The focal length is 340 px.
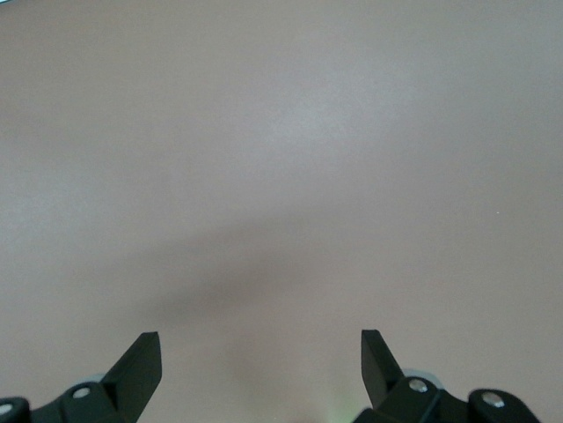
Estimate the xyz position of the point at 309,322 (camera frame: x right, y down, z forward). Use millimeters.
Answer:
(50, 212, 663)

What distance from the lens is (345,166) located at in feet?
2.038

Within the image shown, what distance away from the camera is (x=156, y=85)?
0.600 metres

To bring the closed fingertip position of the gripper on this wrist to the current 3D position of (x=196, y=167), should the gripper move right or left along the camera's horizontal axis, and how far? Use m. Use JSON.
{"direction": "left", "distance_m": 0.148}

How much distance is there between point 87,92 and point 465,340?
853mm

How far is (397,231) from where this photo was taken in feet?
2.093

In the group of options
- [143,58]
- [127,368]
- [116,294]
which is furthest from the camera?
[116,294]

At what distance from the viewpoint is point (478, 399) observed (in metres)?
0.096

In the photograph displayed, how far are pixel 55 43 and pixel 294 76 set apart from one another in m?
0.421

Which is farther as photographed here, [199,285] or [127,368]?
[199,285]

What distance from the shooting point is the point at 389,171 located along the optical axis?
0.623 m

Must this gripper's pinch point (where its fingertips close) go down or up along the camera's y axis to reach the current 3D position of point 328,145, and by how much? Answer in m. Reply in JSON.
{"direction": "up", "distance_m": 0.181}

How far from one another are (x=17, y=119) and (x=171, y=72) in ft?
0.960

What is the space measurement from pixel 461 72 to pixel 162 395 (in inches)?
32.96

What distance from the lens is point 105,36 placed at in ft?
1.930

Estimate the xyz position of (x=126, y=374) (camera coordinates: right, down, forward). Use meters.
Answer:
(-0.055, 0.056, 0.117)

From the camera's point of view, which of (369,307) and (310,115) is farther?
(369,307)

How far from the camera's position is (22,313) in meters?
0.657

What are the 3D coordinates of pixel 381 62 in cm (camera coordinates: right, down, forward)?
(17.2, -26.5, 59.6)

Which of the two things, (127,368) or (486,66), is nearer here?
(127,368)

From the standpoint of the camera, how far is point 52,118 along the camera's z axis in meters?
0.607

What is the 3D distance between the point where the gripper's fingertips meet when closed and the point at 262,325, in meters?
0.526

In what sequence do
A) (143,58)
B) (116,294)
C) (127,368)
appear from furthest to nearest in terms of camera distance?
(116,294), (143,58), (127,368)

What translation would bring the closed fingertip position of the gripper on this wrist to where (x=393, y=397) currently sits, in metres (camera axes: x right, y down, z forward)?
(0.045, -0.002, -0.059)

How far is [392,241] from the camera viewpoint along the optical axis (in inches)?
25.21

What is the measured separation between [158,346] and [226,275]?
476 mm

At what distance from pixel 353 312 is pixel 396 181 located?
26.4 cm
